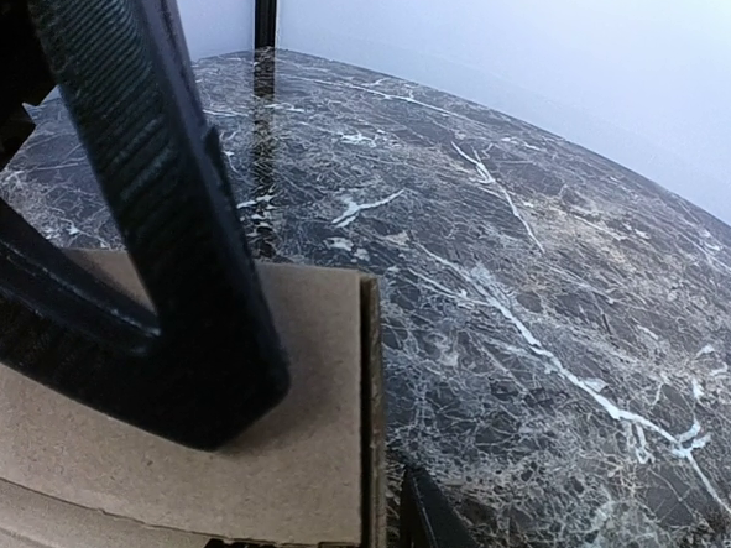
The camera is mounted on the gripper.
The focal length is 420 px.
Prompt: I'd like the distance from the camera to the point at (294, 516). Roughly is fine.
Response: 5 cm

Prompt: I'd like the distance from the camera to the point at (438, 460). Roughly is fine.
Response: 15 cm

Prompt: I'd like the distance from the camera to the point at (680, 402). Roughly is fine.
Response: 17 cm

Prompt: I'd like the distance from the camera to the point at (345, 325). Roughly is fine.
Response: 7 cm

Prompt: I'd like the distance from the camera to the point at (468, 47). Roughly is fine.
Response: 52 cm

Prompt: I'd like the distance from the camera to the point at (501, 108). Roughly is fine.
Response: 53 cm

